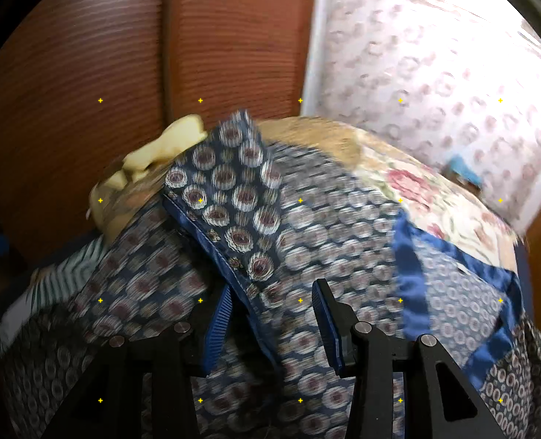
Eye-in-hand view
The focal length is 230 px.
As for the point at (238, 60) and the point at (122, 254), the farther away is the point at (238, 60).
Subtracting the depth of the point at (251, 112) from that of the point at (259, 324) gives -78.7 centimetres.
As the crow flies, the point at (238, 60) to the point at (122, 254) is 84.6 centimetres.
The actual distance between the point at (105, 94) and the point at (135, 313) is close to 63.1 centimetres.
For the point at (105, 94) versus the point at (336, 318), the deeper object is the point at (105, 94).
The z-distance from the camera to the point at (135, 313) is 9.1 centimetres.
